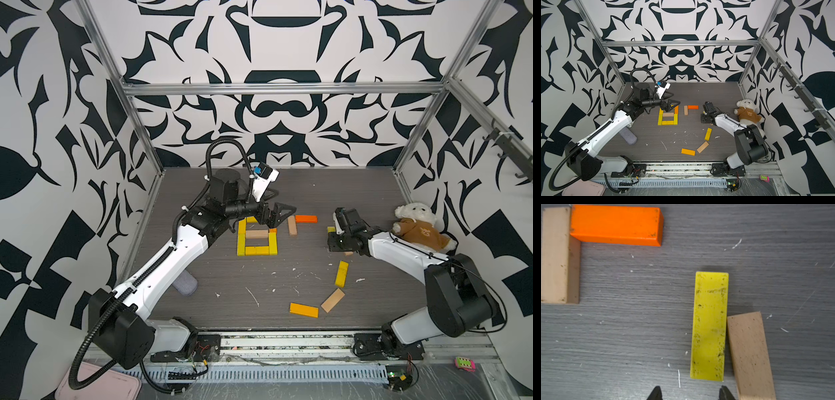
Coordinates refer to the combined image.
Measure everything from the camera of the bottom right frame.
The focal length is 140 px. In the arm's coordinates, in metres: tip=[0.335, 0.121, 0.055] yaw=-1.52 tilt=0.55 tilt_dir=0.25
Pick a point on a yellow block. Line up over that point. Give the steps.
Yellow block: at (709, 324)
Where the gripper would land: (698, 376)
Offset right in the picture: about 0.010 m
Offset up in the picture: about 0.042 m
Picture right, in the arm's axes = (cos(yaw), sin(yaw)) = (cos(-1.52), sin(-1.52)) = (0.051, -0.999)
Picture up, in the arm's axes = (-sin(yaw), cos(yaw)) = (0.999, 0.051)
Move = offset right * picture right + offset up * picture up = 0.010 * (0.051, -0.999) + 0.042 * (0.999, 0.051) = (0.042, -0.008) m
Target = tip + move = (0.335, 0.121) + (0.042, -0.008) = (0.377, 0.113) m
Distance to move = sqrt(0.042^2 + (-0.008)^2) = 0.043 m
Already lined up (within 0.02 m)? 0.043 >= 0.02, so no
